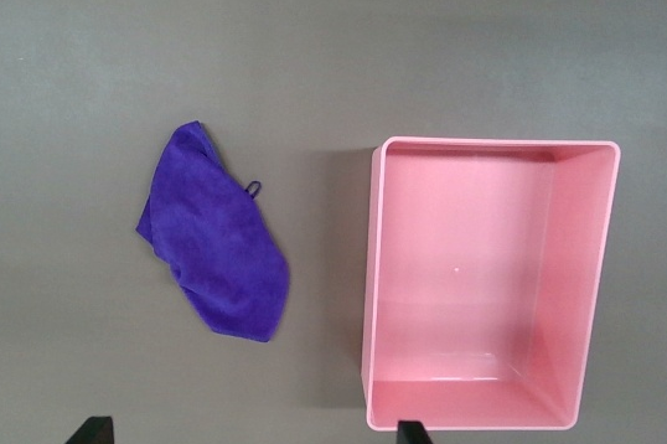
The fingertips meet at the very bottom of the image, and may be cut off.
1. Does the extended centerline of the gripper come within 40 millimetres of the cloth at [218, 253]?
no
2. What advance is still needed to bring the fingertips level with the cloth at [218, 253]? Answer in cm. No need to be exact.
42
